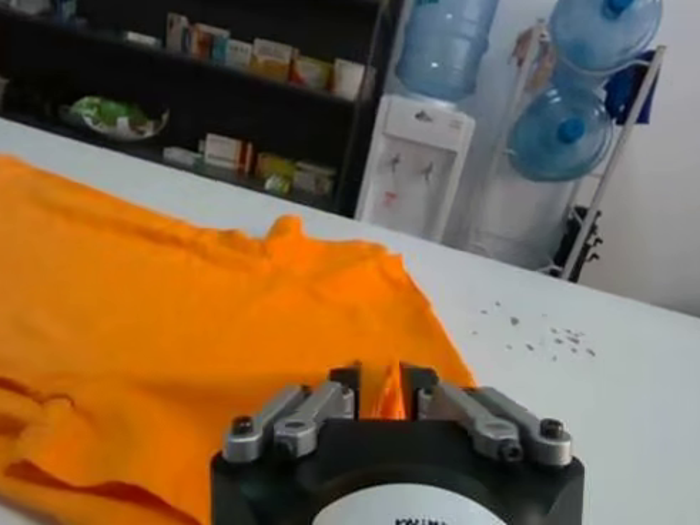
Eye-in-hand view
Looking through the camera, the shirt at (113, 300) is about 0.336 m away.
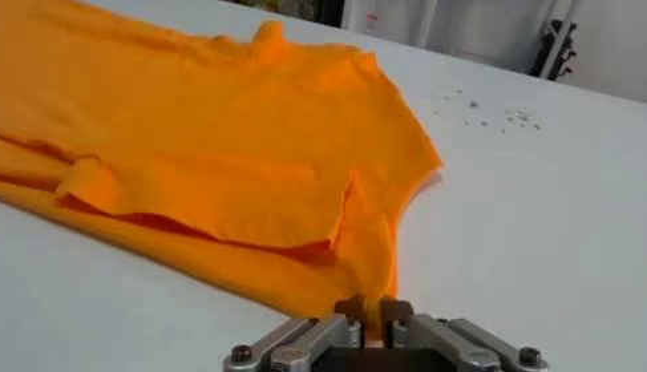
Looking through the camera, the cloth at (186, 130) is about 0.346 m away.
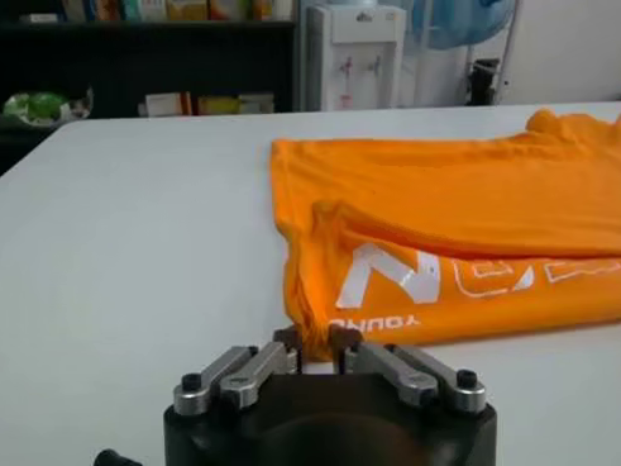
Looking through the camera, the spot at (28, 243) is about 0.312 m away.
